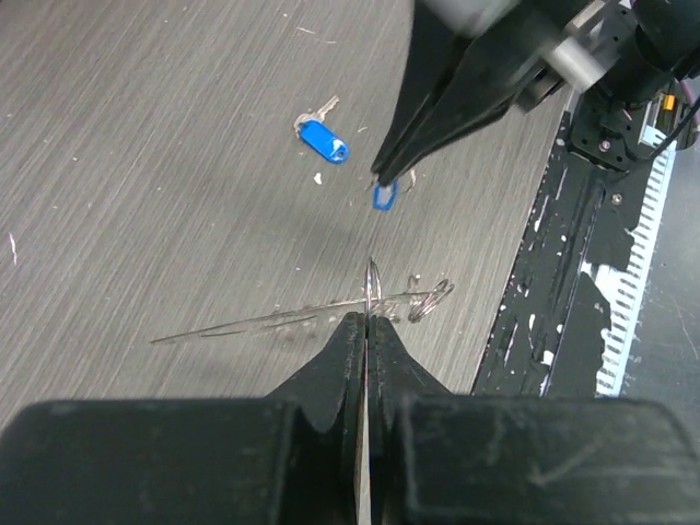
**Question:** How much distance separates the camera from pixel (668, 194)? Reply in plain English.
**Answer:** Roughly 46.4 centimetres.

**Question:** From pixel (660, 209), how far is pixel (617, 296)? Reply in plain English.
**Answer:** Roughly 11.0 centimetres.

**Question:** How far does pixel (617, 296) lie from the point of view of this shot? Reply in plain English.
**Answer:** 42.6 centimetres from the camera.

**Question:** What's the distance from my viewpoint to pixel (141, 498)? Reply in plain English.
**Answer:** Approximately 3.1 centimetres.

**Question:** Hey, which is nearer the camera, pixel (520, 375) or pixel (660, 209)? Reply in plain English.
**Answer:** Pixel (520, 375) is closer.

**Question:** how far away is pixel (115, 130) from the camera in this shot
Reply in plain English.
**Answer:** Its depth is about 40.3 centimetres.

